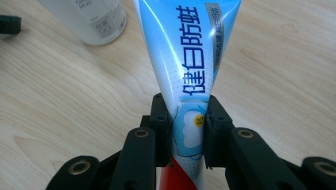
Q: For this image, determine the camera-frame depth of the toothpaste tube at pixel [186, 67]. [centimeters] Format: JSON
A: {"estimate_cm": 7.7}
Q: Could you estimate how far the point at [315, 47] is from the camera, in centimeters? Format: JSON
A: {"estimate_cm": 20.5}
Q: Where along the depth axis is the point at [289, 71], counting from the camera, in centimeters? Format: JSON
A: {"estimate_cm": 20.1}
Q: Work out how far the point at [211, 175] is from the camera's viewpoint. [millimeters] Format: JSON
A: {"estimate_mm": 182}
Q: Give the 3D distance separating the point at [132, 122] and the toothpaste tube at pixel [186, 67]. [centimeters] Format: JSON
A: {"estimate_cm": 13.6}
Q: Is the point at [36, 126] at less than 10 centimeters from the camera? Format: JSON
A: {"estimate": false}
